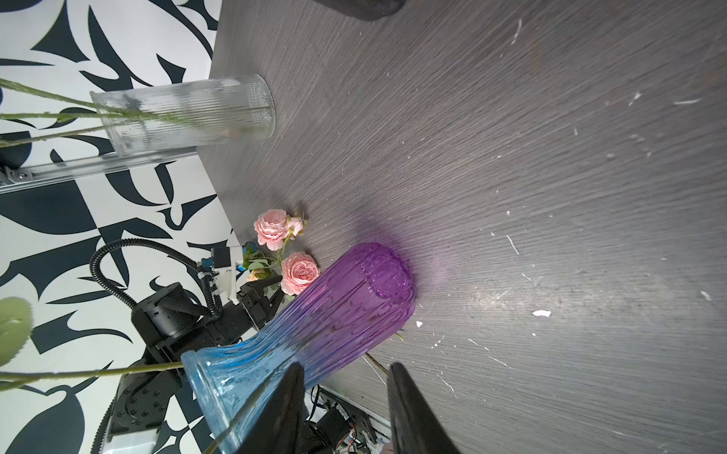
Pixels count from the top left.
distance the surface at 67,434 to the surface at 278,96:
32.0 in
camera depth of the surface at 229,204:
28.6 in
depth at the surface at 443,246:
9.9 in
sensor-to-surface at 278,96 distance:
14.6 in
